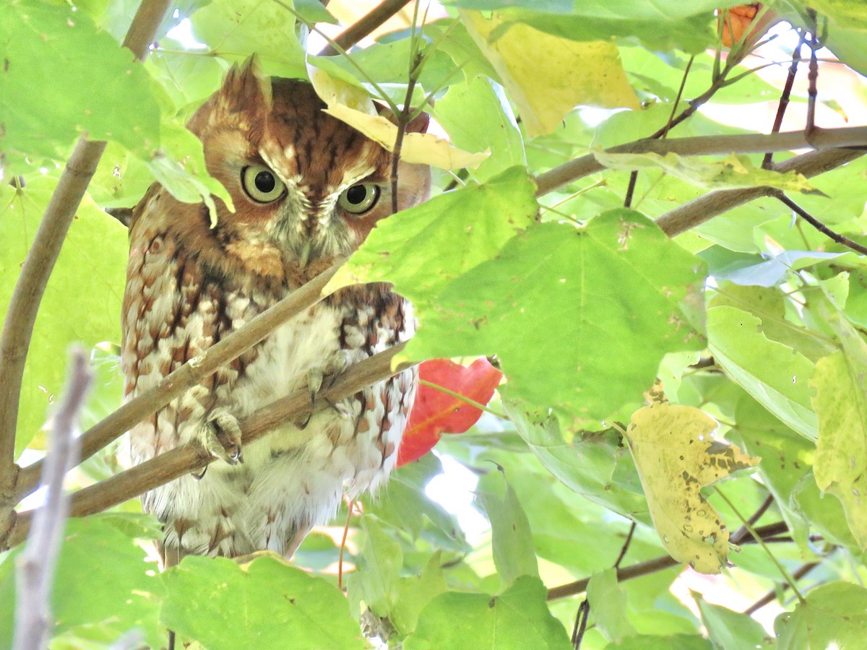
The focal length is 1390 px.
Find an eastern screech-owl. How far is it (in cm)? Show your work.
Position in the image: (243, 278)
Edge pixels: (247, 552), (285, 81)
Apparent size = sqrt((285 - 247)^2 + (552 - 81)^2) = 473 px
Real size: about 17.5 cm
Depth = focal length * real size / apparent size = 1390 * 17.5 / 473 = 51.4 cm
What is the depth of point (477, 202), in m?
0.34
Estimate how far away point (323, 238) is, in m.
0.51
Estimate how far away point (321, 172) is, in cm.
48.9
